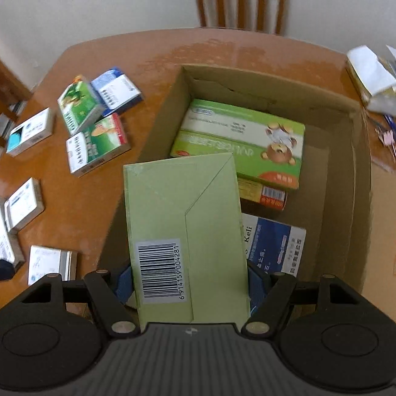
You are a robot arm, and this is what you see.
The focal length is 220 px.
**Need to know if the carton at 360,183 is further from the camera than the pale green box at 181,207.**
Yes.

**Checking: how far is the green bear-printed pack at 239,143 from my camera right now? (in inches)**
I'd estimate 9.9 in.

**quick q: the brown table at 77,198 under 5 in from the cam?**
No.

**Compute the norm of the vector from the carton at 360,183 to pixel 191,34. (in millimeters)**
About 446 mm apart.

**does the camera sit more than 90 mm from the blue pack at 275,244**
Yes.

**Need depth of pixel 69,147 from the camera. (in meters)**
Depth: 0.317 m.

